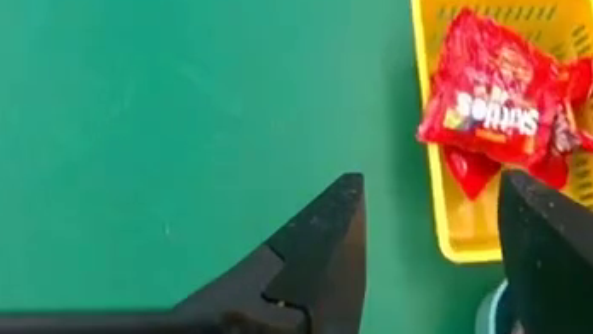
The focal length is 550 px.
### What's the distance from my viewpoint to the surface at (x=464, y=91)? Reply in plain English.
The depth of the surface at (x=464, y=91) is 27.5 cm.

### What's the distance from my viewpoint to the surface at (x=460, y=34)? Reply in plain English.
The depth of the surface at (x=460, y=34) is 27.5 cm.

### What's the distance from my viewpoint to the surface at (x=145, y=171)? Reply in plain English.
The depth of the surface at (x=145, y=171) is 33.9 cm.

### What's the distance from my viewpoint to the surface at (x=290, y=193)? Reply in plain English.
The depth of the surface at (x=290, y=193) is 33.3 cm.

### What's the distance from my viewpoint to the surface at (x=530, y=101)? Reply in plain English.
The depth of the surface at (x=530, y=101) is 29.1 cm.

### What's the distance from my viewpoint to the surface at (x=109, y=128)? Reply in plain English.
The depth of the surface at (x=109, y=128) is 34.6 cm.

